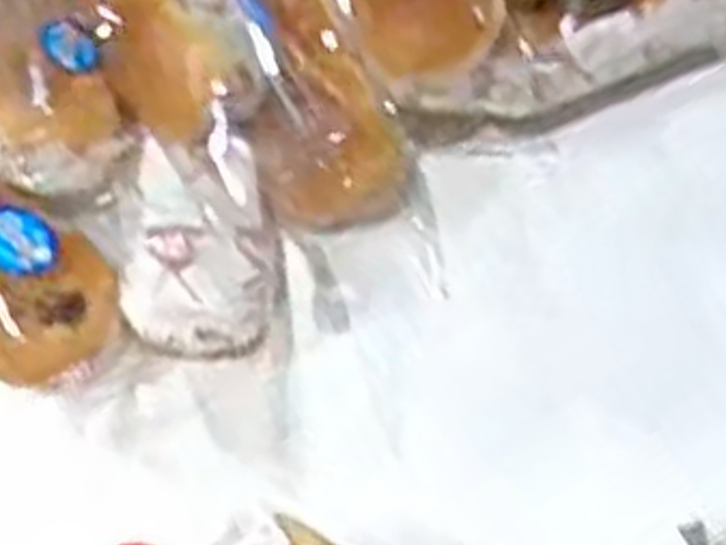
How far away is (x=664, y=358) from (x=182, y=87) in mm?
250

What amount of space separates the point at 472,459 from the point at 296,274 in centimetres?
11.7

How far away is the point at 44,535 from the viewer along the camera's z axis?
23.73 inches

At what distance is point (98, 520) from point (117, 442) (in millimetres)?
34

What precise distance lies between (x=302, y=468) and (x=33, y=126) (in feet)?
0.630

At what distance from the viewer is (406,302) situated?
66.6 cm

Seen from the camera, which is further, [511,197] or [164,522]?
[511,197]

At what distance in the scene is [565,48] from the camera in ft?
2.177

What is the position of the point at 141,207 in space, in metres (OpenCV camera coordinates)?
(-0.100, -0.029, 0.643)

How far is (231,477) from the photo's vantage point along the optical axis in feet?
2.016

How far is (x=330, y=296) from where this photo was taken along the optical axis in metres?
0.664

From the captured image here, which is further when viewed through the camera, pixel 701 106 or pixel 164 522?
pixel 701 106

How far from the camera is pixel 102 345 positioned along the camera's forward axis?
617 mm

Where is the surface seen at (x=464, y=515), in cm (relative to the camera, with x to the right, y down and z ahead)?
(4.4, 10.5, 62.1)

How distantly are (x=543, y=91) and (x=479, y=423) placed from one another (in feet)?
0.513

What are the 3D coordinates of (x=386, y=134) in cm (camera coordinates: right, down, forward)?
(1.0, -6.1, 63.6)

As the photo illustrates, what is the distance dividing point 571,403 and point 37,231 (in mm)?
249

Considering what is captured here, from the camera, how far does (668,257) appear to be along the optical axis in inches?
26.71

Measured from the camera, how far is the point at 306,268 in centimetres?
66.5

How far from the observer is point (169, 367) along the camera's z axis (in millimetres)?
635
